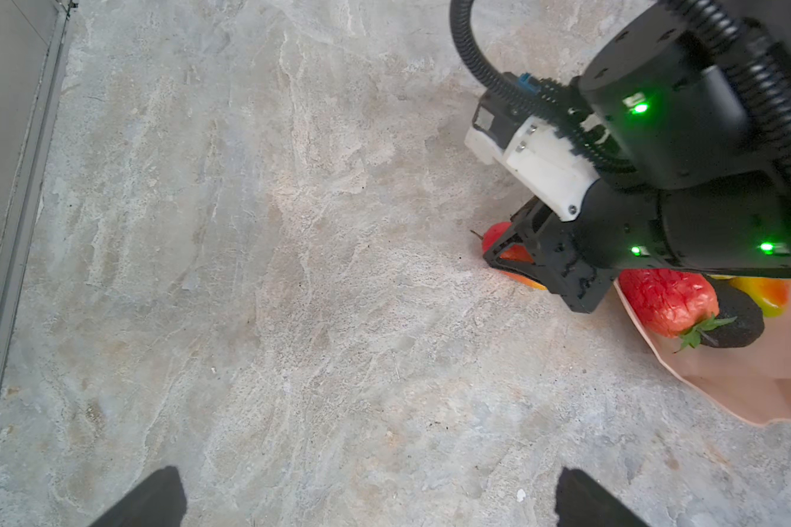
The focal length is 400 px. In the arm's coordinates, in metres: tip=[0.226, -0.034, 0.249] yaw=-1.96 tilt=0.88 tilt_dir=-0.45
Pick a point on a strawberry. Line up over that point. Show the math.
Strawberry: pixel (673, 299)
Where the gripper would land: (348, 449)
Gap right in the image ≈ 0.266 m
Gap up in the image ≈ 0.105 m
Image right, in the arm's axes = (cos(yaw), sin(yaw)) = (cos(-1.96), sin(-1.96)) = (-0.379, -0.925)
Image up, in the arm's axes = (-sin(yaw), cos(yaw)) = (0.925, -0.379)
Move = gap right × image right + gap up × image up = 0.266 × (-0.379, -0.925) + 0.105 × (0.925, -0.379) = (-0.004, -0.286) m
Target = tip + move = (0.226, -0.034) + (-0.004, -0.286) = (0.222, -0.320) m
Length of the move = √((-0.004)² + (-0.286)²) = 0.286 m
Already lined up (within 0.02 m)? 0.286 ≥ 0.02, so no
